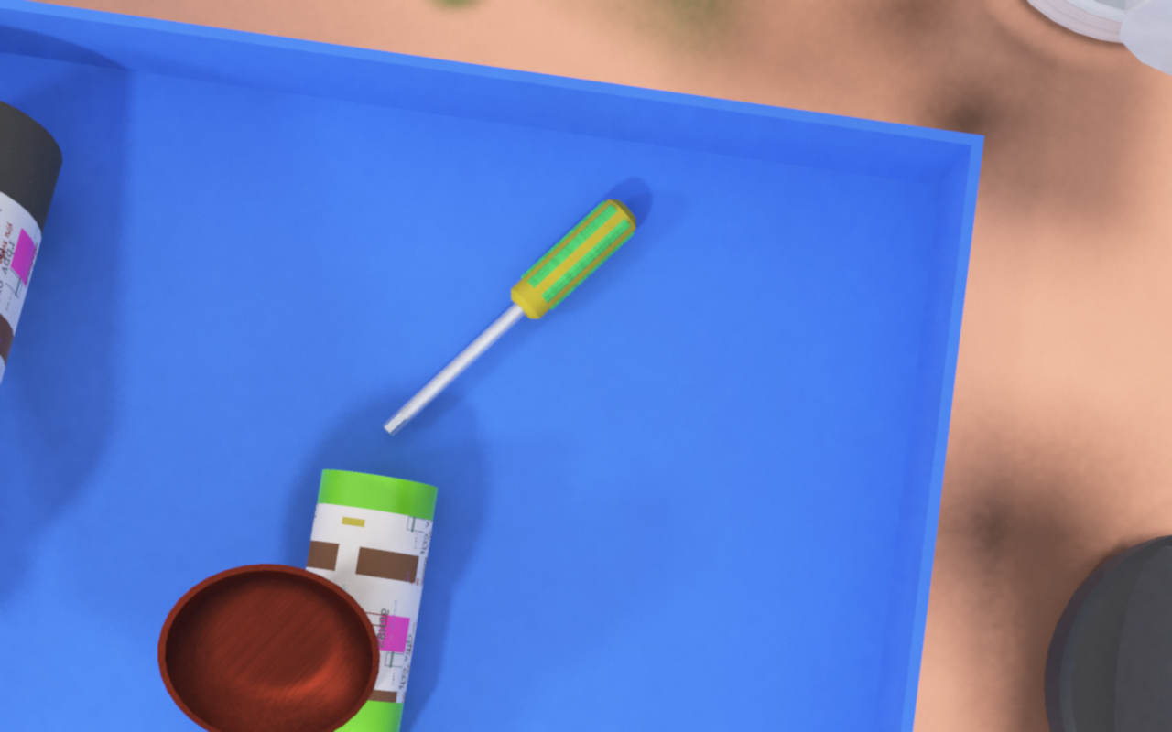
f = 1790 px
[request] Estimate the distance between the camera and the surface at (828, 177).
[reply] Its depth is about 839 mm.
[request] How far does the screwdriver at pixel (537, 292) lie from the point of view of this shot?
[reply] Close to 812 mm.
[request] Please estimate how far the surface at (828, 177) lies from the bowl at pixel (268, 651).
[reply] 335 mm or so.
